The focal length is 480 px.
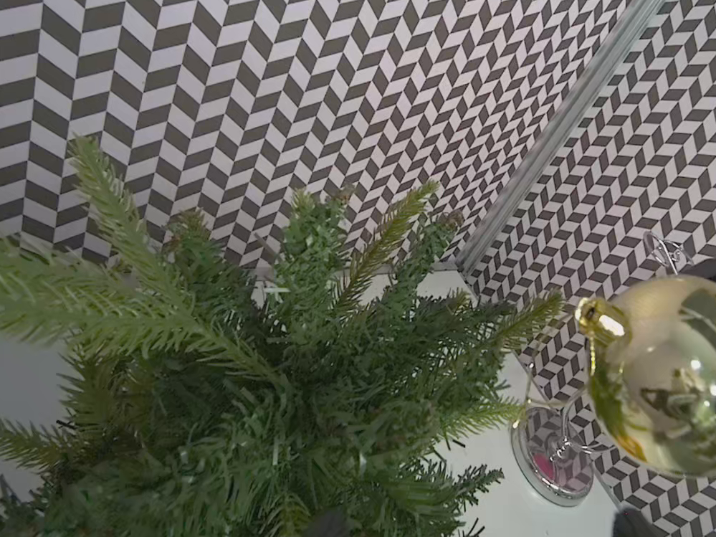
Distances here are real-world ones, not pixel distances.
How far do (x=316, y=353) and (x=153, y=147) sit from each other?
38.2 centimetres

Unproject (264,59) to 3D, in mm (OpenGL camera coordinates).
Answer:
(-85, 191, -483)

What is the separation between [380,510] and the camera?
219 mm

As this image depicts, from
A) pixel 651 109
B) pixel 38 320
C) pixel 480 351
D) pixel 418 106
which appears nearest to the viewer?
pixel 38 320

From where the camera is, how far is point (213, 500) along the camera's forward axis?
19.6 cm

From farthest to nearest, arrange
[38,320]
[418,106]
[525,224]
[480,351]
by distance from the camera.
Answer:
[525,224]
[418,106]
[480,351]
[38,320]

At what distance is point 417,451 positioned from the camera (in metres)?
0.173

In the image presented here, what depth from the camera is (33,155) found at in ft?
1.588

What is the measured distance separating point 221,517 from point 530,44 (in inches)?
24.59

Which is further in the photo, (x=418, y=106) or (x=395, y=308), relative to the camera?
(x=418, y=106)

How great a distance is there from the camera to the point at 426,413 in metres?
0.176

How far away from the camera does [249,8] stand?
17.43 inches

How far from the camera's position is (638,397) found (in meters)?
0.133

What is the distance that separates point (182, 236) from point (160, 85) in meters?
0.315

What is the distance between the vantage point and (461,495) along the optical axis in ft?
0.697

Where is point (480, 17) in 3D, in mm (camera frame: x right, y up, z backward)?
(149, 280, -543)

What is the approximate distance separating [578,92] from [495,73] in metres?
0.193

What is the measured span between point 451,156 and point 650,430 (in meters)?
0.610

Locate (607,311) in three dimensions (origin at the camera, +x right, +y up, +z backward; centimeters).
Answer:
(8.0, -1.3, -14.2)

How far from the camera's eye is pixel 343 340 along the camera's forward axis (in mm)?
209

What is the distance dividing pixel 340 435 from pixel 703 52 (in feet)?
2.394

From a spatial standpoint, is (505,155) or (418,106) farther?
(505,155)

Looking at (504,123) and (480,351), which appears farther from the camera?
(504,123)
